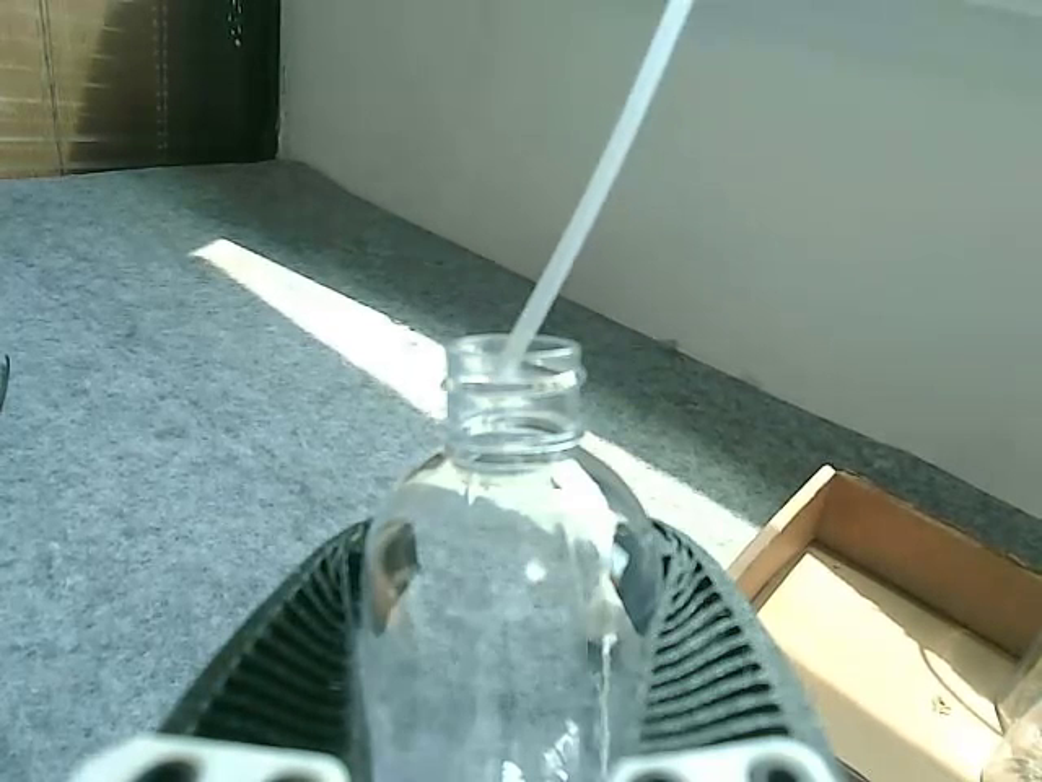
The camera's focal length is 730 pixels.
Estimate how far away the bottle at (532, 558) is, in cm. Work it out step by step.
Real size ≈ 4.4 cm
Edges: (363, 558), (660, 558)
Size in pixels = 660 - 363 = 297 px
Distance = focal length × real size / size in pixels = 730 × 4.4 / 297 = 10.8 cm
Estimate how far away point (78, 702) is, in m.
0.226
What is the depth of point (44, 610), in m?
0.251
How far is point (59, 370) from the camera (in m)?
0.372
